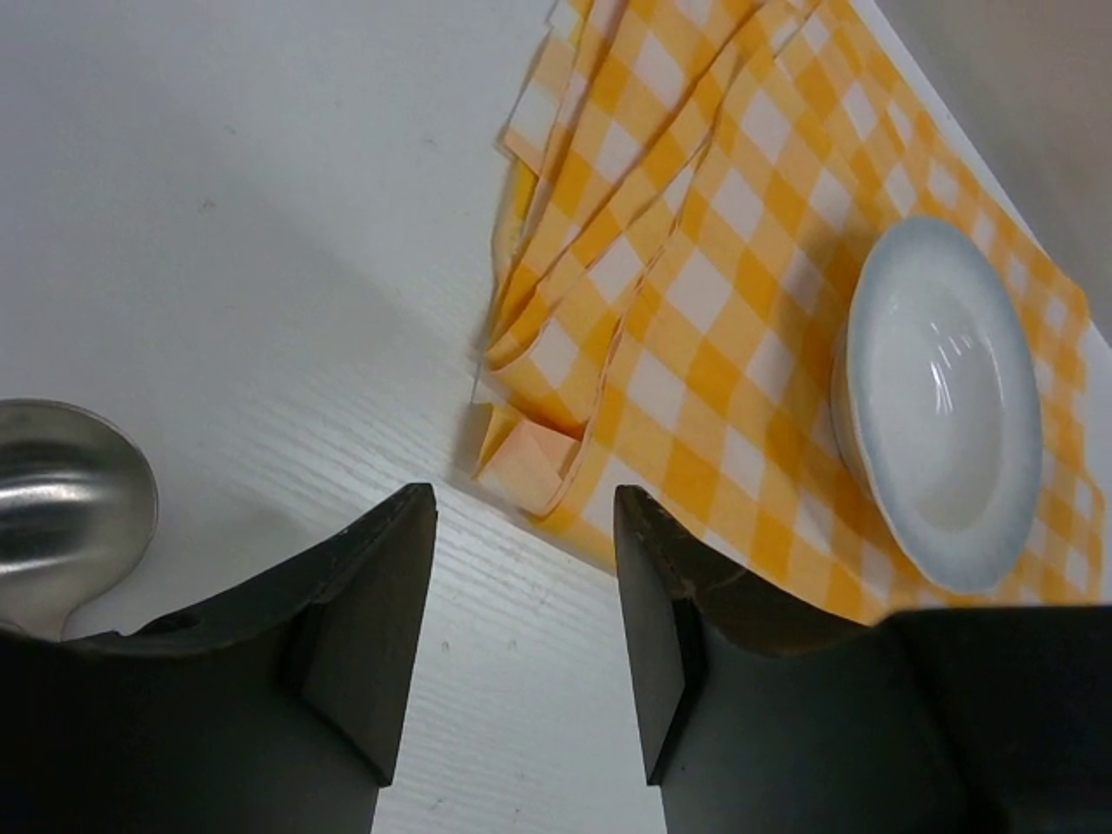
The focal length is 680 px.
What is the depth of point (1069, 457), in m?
0.464
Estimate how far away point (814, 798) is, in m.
0.051
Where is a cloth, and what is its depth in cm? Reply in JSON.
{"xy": [739, 148], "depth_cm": 29.9}
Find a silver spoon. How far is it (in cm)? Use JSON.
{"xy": [79, 494], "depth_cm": 14.3}
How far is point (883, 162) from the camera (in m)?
0.370
